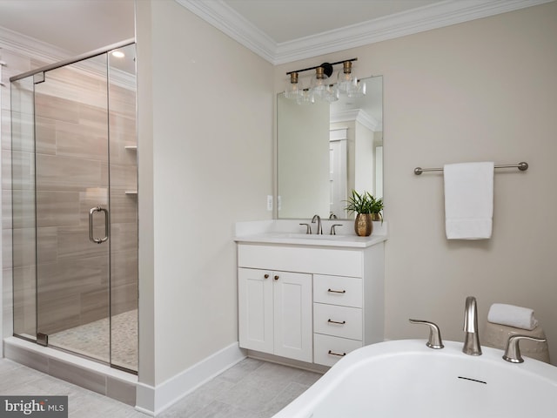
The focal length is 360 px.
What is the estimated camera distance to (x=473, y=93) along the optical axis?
241 cm

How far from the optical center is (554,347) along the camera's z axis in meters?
2.19

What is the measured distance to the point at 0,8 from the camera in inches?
92.3

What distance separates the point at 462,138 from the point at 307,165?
1.16 m

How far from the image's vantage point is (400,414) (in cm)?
140

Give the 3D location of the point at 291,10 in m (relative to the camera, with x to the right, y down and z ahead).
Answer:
(0.09, -1.37, 2.48)

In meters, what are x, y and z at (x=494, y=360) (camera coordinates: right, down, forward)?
(0.83, 0.58, 1.37)

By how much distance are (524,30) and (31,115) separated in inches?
135

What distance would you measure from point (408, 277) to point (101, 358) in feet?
6.98

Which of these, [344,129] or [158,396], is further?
[344,129]

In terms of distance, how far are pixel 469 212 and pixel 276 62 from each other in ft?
6.45

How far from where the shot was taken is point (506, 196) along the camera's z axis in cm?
231

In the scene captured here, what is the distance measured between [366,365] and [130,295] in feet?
4.66

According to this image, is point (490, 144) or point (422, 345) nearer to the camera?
point (422, 345)

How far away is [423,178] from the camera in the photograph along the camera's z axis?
2.56m

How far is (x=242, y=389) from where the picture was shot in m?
2.21

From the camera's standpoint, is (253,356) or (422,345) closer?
(422,345)

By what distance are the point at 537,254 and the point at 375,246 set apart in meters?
0.97

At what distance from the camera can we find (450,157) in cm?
248

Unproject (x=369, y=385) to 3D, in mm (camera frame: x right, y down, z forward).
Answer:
(354, 686, 1396)

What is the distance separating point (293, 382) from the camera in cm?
231

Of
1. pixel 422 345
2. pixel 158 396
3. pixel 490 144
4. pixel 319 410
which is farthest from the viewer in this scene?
pixel 490 144

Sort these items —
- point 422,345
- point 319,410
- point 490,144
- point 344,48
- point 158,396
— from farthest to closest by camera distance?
point 344,48 → point 490,144 → point 158,396 → point 422,345 → point 319,410
